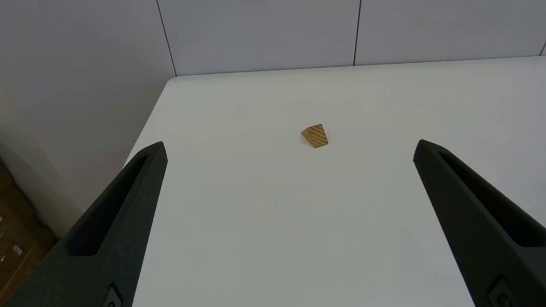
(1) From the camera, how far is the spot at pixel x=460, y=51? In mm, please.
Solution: 714 millimetres
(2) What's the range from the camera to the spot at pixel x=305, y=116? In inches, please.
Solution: 23.0 inches
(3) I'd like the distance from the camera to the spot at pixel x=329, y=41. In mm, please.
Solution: 699 millimetres
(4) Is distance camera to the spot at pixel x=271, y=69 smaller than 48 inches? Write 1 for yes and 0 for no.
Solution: 1
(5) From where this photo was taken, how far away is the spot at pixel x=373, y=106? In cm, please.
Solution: 59.9 centimetres
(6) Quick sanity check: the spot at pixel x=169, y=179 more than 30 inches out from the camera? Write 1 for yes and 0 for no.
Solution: 0
